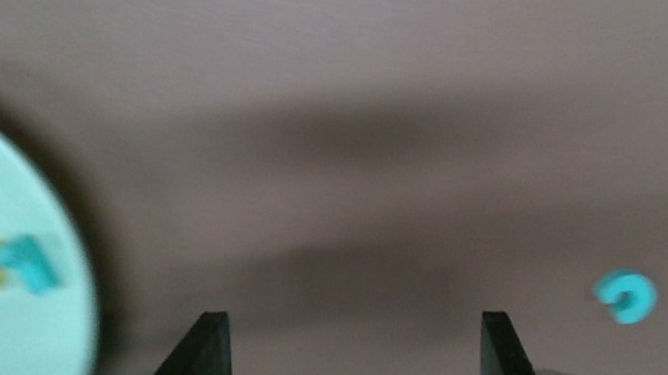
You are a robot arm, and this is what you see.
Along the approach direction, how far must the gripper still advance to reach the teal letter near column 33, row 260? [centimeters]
roughly 5.1 cm

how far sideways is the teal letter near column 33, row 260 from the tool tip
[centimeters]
left by 13.3 cm

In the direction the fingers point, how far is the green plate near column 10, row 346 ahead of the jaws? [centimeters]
roughly 5.5 cm

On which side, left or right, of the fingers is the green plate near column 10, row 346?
left

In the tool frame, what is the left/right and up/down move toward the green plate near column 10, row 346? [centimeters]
left by 14.8 cm, down by 3.4 cm

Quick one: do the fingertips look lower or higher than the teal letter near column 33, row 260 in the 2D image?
lower

